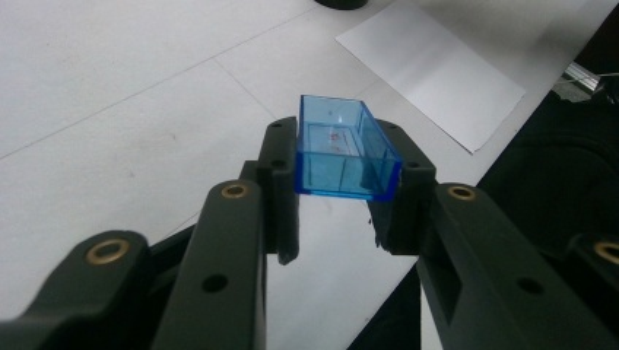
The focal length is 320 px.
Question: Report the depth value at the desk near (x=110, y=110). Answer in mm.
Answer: 197 millimeters

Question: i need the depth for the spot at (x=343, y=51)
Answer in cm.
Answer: 26.3 centimeters

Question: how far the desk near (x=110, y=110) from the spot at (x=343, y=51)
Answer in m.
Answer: 0.178 meters

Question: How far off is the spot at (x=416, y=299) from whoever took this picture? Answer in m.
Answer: 0.182 meters

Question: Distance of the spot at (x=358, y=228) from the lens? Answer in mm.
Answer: 193 millimeters

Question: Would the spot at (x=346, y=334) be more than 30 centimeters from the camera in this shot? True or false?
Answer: False

